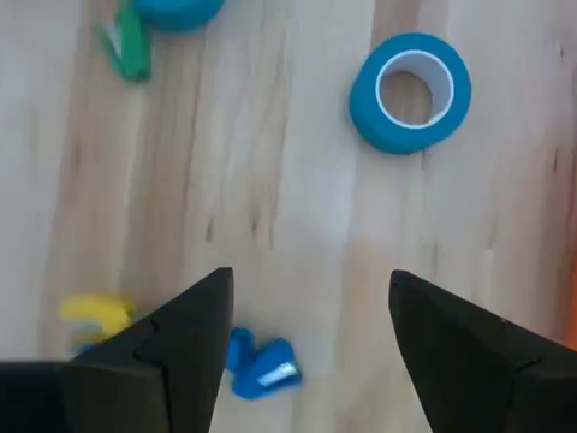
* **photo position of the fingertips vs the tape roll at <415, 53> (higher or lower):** Lower.
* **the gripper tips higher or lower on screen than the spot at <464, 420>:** Higher.
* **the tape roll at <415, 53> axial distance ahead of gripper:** 130 mm.
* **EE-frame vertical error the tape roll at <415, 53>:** Up 65 mm.
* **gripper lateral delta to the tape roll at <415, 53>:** Right 64 mm.
